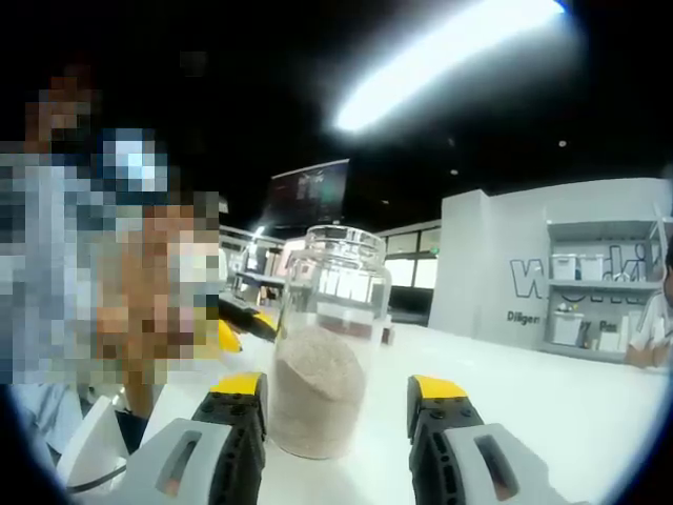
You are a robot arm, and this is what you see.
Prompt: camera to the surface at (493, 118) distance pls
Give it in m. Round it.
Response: 1.4 meters.

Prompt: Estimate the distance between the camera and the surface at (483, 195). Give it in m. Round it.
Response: 2.4 meters.

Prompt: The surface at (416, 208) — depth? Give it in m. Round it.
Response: 3.7 meters.

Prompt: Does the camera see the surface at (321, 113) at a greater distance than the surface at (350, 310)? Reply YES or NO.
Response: YES.

